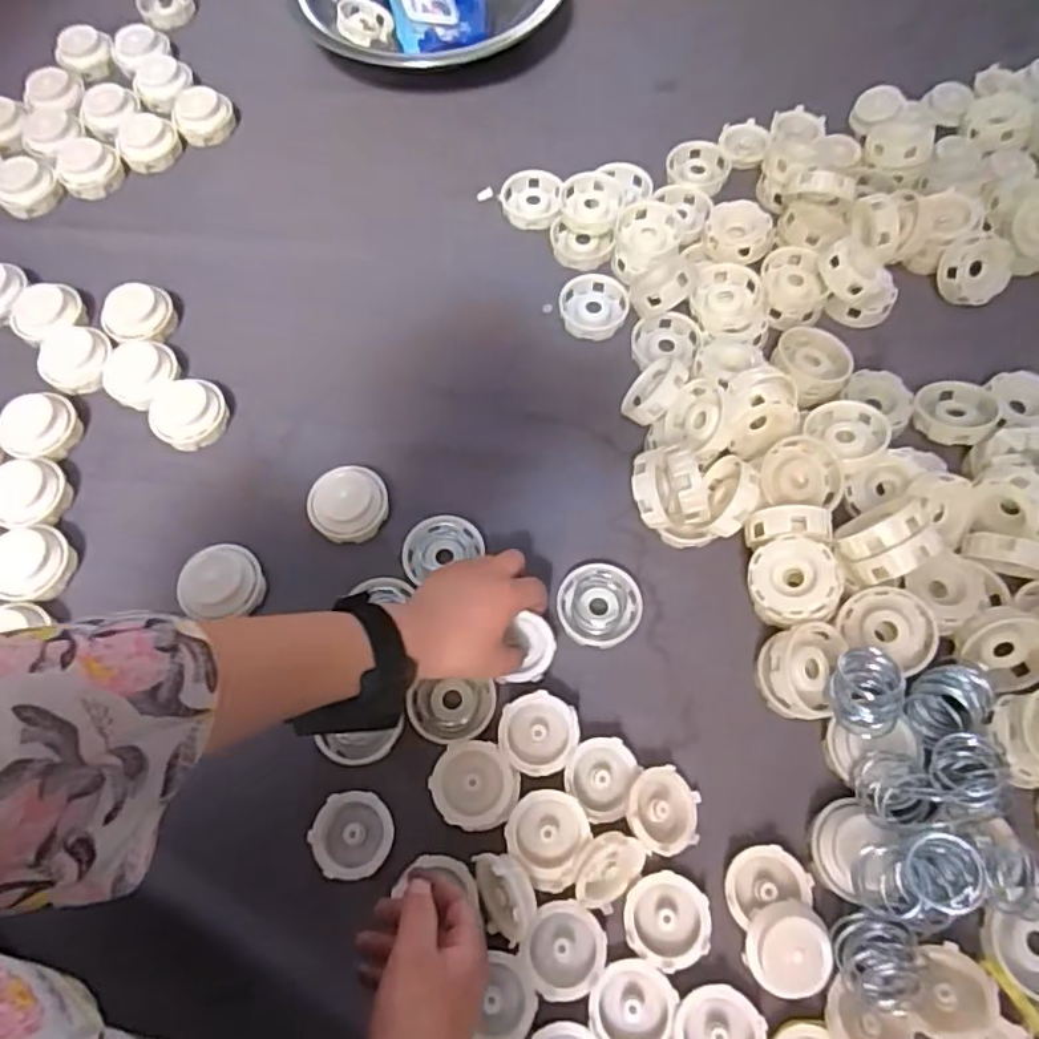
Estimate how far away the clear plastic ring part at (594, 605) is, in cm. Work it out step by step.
Edges: (555, 605), (643, 605)
Actual size ≈ 6.6 cm
Size in pixels = 643 - 555 = 88 px
Focal length ≈ 740 px
Depth = focal length * actual size / size in pixels = 740 * 6.6 / 88 = 55.5 cm
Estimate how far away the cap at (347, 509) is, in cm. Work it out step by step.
Edges: (305, 504), (389, 504)
Actual size ≈ 6.7 cm
Size in pixels = 389 - 305 = 84 px
Depth = focal length * actual size / size in pixels = 740 * 6.7 / 84 = 59.0 cm
